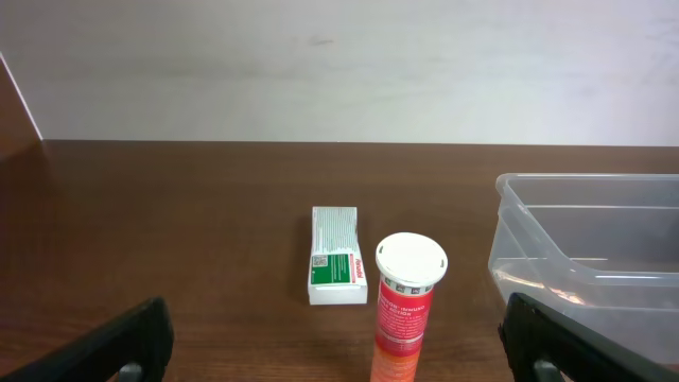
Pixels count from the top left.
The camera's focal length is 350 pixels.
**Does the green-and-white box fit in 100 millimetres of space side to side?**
Yes.

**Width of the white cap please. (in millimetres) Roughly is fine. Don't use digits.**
Thirty-three millimetres.

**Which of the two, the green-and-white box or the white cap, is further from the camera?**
The green-and-white box.

